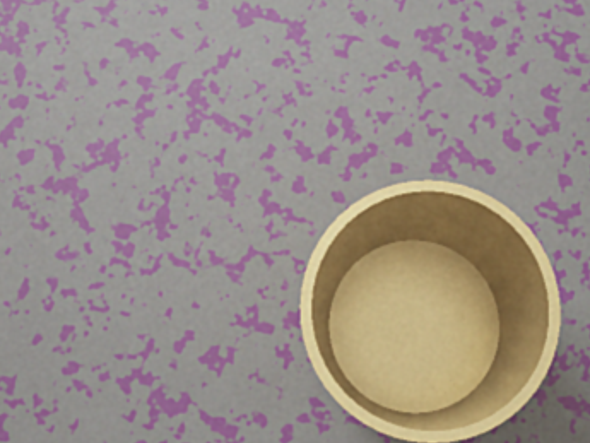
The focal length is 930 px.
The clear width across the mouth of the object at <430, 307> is 3.6 inches.
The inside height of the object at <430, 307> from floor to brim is 3.8 inches.
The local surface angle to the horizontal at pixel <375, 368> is 0 degrees.
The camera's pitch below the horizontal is 79 degrees.
